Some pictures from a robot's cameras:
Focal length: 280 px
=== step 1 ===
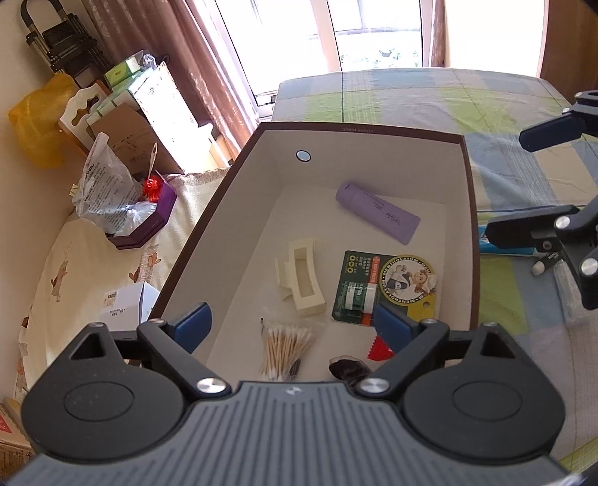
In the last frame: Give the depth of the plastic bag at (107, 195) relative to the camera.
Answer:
82.6 cm
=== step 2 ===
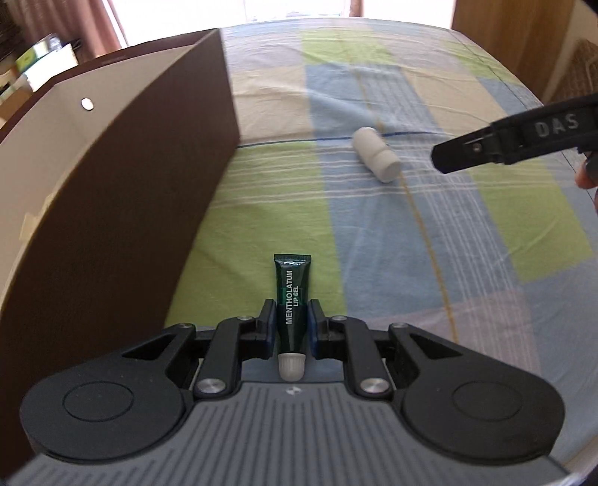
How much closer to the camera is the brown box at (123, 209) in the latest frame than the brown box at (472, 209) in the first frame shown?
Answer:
8.3 cm
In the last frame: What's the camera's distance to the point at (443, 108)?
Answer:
28.3 cm
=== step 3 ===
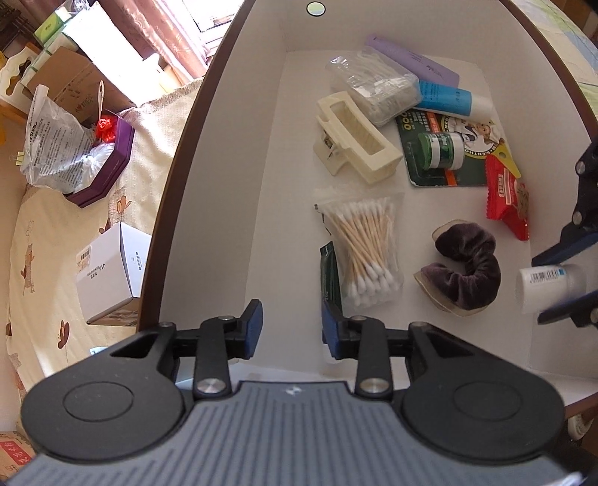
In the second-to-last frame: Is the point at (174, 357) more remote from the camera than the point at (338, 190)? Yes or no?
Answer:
No
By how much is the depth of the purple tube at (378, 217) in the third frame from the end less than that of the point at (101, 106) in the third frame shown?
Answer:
32.3 cm
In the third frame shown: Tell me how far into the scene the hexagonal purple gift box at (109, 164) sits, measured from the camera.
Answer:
63.0 cm
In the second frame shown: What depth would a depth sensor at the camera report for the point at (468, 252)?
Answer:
18.4 cm
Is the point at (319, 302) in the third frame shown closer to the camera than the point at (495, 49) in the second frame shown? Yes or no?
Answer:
Yes
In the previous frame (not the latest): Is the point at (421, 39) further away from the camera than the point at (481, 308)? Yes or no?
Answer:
Yes
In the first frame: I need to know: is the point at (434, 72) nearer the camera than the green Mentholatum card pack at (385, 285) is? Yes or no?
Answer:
No
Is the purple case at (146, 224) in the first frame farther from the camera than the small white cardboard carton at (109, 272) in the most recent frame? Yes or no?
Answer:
Yes
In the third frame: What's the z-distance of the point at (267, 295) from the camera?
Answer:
21.0 cm
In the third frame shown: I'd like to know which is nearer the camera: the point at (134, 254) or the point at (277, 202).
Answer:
The point at (277, 202)
